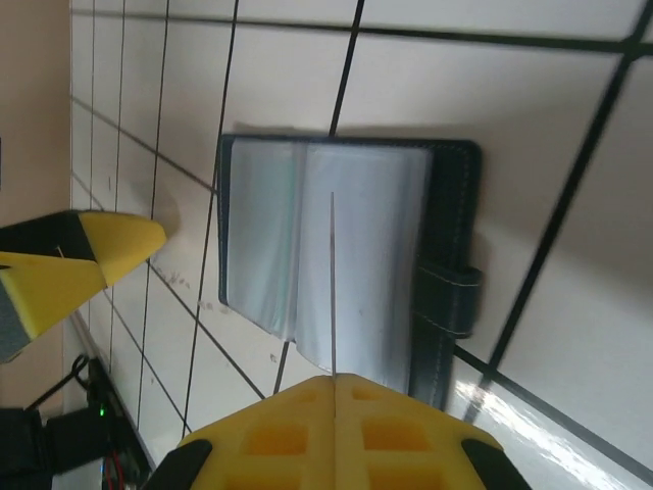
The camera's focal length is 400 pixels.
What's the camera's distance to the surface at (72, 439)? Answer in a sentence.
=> Seen from the camera, the surface at (72, 439) lies at a depth of 43 cm.
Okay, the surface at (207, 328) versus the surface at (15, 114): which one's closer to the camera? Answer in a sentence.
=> Of the two, the surface at (207, 328) and the surface at (15, 114), the one nearest the camera is the surface at (207, 328).
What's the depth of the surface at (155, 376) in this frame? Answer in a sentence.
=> Seen from the camera, the surface at (155, 376) lies at a depth of 38 cm.
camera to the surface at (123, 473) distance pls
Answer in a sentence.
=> The distance between the lens and the surface at (123, 473) is 45 cm.
